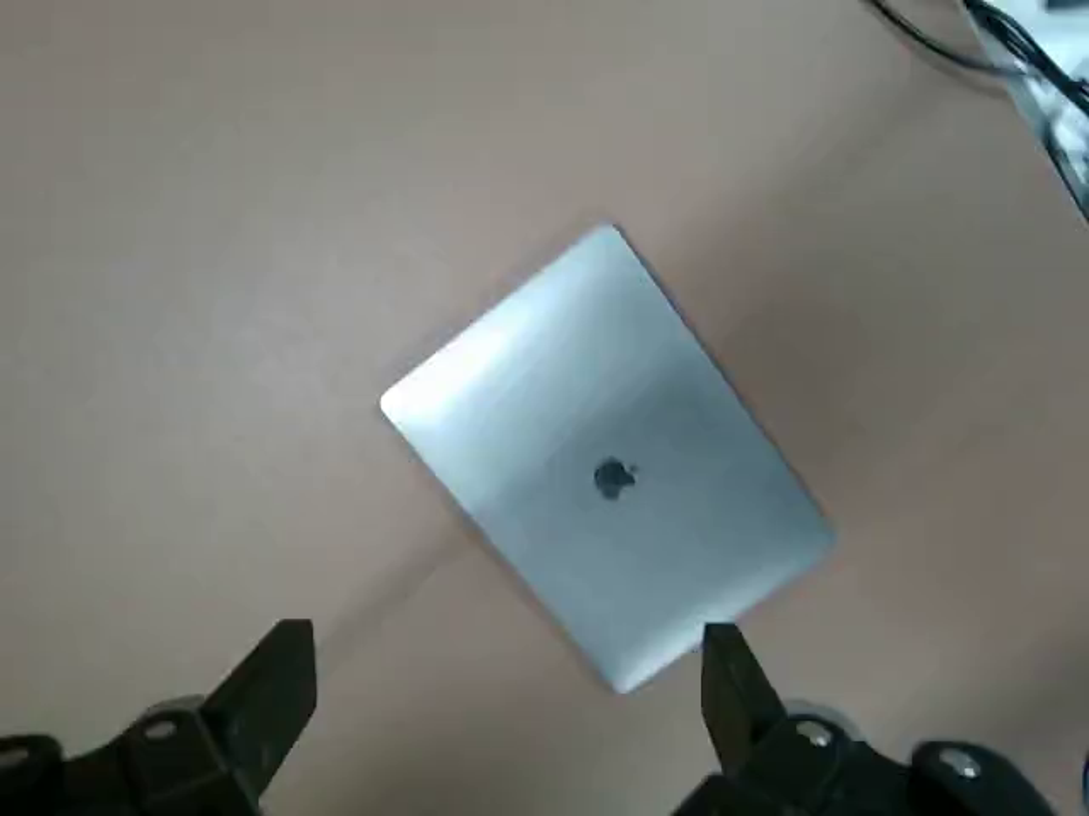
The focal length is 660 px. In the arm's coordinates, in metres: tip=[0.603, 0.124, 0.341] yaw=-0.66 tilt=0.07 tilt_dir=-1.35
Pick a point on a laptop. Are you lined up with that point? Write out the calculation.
Laptop: at (608, 461)
Where the gripper would land: (520, 409)
Gap right in the image: about 0.066 m
Gap up in the image: about -0.041 m
Image right, in the arm's axes = (cos(yaw), sin(yaw)) = (cos(-0.66), sin(-0.66)) = (0.790, -0.613)
Image up, in the arm's axes = (-sin(yaw), cos(yaw)) = (0.613, 0.790)
Move = gap right * image right + gap up * image up = 0.066 * (0.790, -0.613) + (-0.041) * (0.613, 0.790) = (0.027, -0.073) m
Target = tip + move = (0.603, 0.124) + (0.027, -0.073) = (0.630, 0.051) m
Distance to move = sqrt(0.027^2 + (-0.073)^2) = 0.078 m
Lined up (within 0.02 m)? 0.078 >= 0.02, so no
